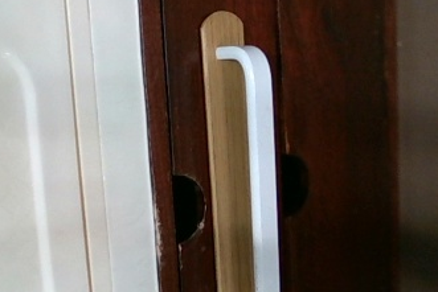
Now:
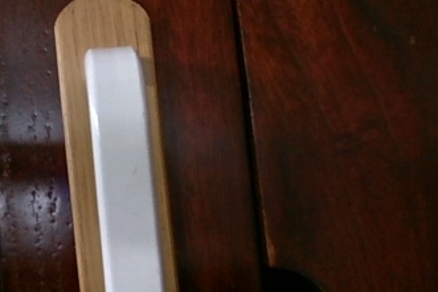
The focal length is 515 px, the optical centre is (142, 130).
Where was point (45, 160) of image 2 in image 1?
[194, 102]
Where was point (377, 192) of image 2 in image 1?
[329, 116]
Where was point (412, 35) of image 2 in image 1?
[346, 39]
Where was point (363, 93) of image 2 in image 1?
[326, 68]
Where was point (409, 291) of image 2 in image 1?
[337, 163]
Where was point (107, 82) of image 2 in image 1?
[254, 65]
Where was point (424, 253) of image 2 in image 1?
[344, 145]
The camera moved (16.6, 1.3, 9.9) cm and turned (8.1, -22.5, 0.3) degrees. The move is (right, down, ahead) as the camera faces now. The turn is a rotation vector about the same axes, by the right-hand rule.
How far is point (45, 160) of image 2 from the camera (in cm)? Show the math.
Same point in image 1: (194, 102)
Lens distortion: small
With the camera's turn undone = (194, 102) rotated by (-8.1, 22.5, -0.3) degrees = (420, 176)
Disparity in x = 420 - 45 = 375 px
Pixels from centre = 420 - 142 = 278 px
Depth = (focal length * move right - pixels from centre * move ahead) / disparity = (515 * 16.6 - 278 * 9.9) / 375 = (8549 - 2752.2) / 375 = 5796.8 / 375 = 15.5 cm
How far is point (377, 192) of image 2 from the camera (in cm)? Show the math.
Same point in image 1: (329, 116)
Lens distortion: small
With the camera's turn undone = (329, 116) rotated by (-8.1, 22.5, -0.3) degrees = (616, 194)
Disparity in x = 616 - 377 = 239 px
Pixels from centre = 616 - 142 = 474 px
Depth = (focal length * move right - pixels from centre * move ahead) / disparity = (515 * 16.6 - 474 * 9.9) / 239 = (8549 - 4692.6) / 239 = 3856.4 / 239 = 16.1 cm
